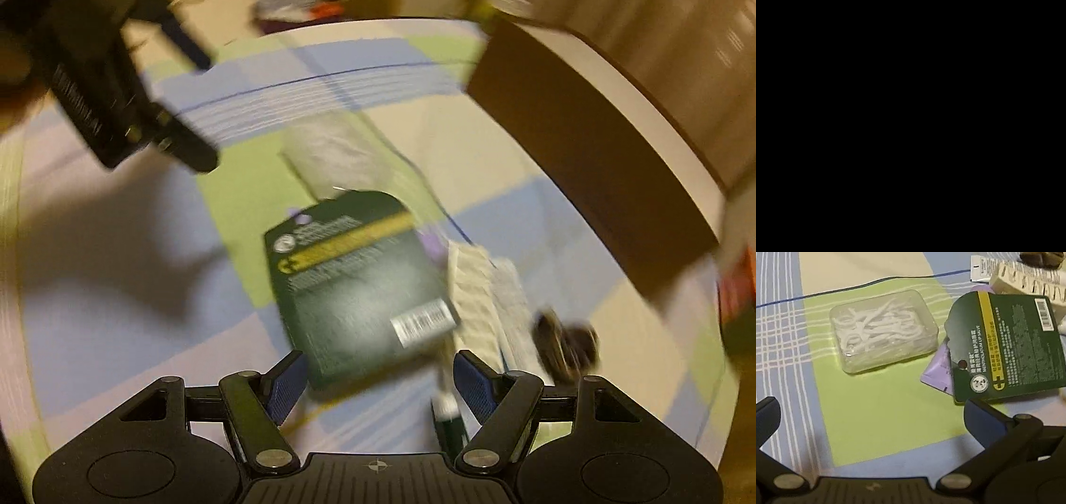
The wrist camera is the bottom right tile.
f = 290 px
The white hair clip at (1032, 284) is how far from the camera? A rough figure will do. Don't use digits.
Twenty-six centimetres.

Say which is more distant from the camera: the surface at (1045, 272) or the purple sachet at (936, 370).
The surface at (1045, 272).

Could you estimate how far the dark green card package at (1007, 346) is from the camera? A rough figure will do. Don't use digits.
Twenty-three centimetres.

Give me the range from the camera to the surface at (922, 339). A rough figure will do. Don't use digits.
Twenty-four centimetres.

